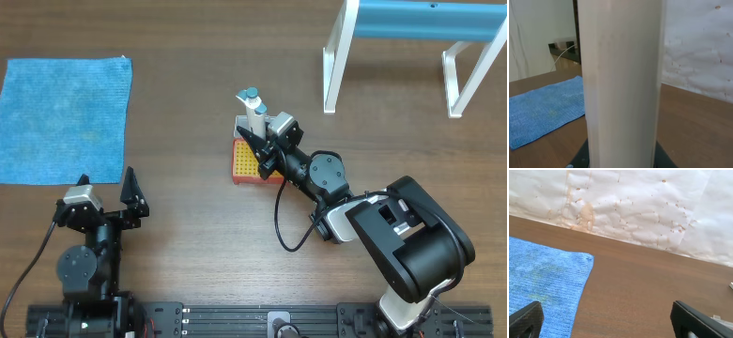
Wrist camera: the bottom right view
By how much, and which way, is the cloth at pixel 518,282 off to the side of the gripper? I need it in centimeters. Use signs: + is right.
-19.0
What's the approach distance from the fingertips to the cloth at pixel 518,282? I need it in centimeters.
17.5
